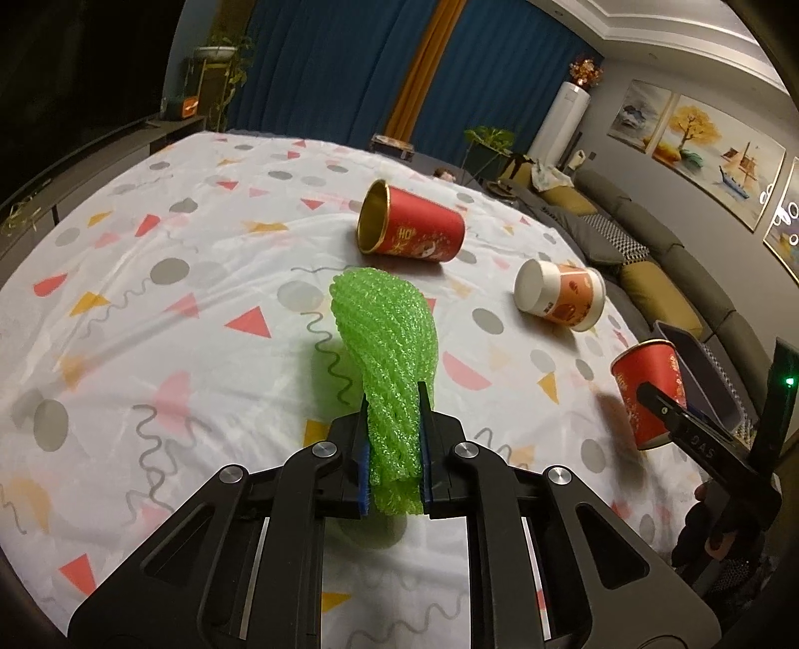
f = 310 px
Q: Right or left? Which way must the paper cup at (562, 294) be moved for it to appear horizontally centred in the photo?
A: left
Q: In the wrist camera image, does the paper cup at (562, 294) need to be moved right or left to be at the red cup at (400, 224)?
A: left
